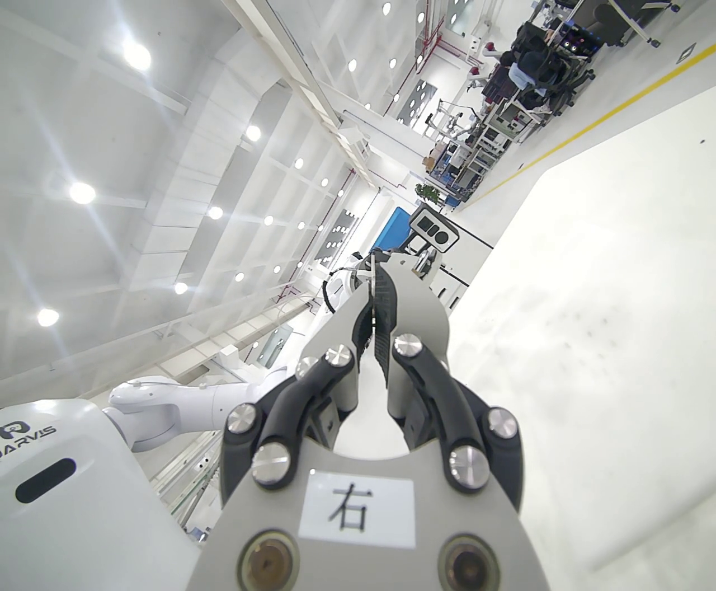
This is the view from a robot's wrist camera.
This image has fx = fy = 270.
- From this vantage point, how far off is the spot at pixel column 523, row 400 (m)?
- ~0.261 m
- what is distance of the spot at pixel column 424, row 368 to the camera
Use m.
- ~0.080 m
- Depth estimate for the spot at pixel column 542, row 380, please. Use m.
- ~0.251 m
